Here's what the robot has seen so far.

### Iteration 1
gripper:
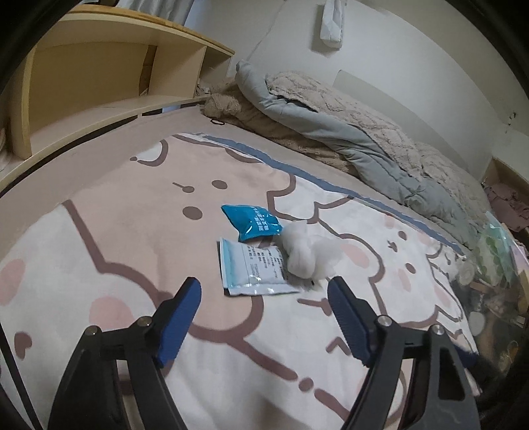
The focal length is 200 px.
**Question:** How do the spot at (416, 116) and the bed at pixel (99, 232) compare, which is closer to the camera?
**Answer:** bed at pixel (99, 232)

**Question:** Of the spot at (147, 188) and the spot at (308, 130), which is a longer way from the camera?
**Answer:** spot at (308, 130)

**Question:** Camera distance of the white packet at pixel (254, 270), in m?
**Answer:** 0.20


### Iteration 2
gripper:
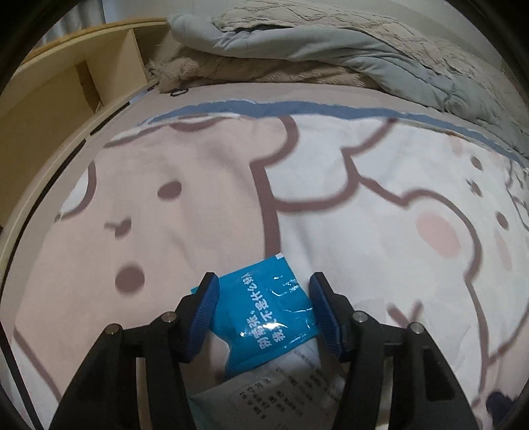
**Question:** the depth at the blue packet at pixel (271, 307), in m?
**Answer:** 0.10


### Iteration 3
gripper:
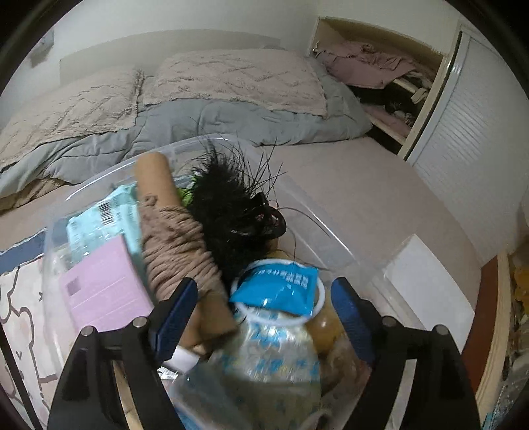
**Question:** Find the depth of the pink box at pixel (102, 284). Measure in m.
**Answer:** 0.12

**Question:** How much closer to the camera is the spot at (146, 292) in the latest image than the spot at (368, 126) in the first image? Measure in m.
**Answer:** 0.46

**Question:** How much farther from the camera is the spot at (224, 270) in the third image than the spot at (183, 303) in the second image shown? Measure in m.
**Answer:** 0.07

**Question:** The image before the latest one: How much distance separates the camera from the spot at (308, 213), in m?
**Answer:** 0.14

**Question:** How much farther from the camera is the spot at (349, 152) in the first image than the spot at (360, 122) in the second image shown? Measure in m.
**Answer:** 0.41

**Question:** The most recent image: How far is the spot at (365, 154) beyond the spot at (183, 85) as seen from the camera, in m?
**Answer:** 0.23

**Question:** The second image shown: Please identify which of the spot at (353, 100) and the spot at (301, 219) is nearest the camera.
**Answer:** spot at (301, 219)

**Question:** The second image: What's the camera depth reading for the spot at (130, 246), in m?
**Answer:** 0.13

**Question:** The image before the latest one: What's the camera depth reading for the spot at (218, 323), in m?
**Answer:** 0.10

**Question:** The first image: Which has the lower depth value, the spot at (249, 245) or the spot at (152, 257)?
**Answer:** spot at (152, 257)

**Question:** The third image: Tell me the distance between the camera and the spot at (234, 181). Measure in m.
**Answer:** 0.19

